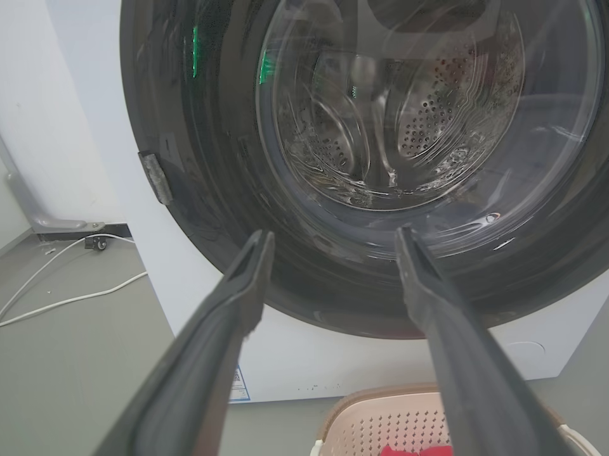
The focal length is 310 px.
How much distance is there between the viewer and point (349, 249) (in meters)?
0.36

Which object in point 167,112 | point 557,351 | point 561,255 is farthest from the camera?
point 557,351

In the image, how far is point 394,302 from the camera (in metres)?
0.36

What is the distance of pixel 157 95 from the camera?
252mm

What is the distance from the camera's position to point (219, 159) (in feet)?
0.95

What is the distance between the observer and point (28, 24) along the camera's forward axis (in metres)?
0.76

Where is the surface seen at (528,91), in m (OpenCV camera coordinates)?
(0.230, -0.141, 0.291)

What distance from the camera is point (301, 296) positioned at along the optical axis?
357 millimetres

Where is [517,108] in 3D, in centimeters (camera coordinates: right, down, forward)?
(22.7, -12.9, 30.5)

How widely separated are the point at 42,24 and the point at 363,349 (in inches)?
39.42

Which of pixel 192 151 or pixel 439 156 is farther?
pixel 439 156

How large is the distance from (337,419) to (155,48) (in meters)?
0.43

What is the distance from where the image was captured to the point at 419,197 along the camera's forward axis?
372 millimetres

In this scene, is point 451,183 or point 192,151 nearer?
point 192,151

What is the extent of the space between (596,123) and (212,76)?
1.117 feet

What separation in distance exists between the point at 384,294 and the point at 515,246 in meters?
0.16

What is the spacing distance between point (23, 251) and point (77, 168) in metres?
0.36

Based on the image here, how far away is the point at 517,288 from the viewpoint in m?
0.33

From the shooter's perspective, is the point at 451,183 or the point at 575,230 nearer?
the point at 575,230

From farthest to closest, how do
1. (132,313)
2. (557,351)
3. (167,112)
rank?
(132,313), (557,351), (167,112)

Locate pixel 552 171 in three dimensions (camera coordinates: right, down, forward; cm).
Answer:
(25.5, -5.8, 29.1)

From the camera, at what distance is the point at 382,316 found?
366 millimetres

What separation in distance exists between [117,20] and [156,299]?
0.71 m
